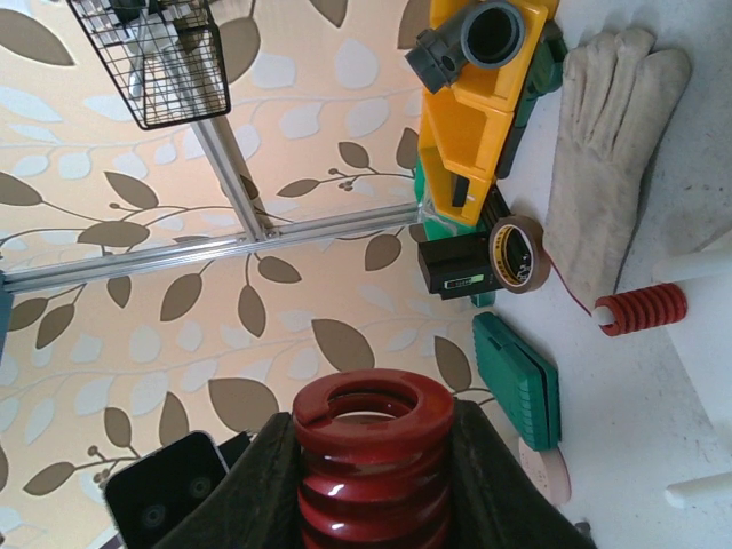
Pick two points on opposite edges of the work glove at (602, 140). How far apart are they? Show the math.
Actual span ~ 24.1 cm
Opposite edges: (556, 271), (642, 28)
Span in pixels = sqrt((642 - 556)**2 + (271 - 28)**2) = 258 px
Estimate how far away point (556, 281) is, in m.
0.525
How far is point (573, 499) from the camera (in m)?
0.579
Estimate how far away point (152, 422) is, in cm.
80.1
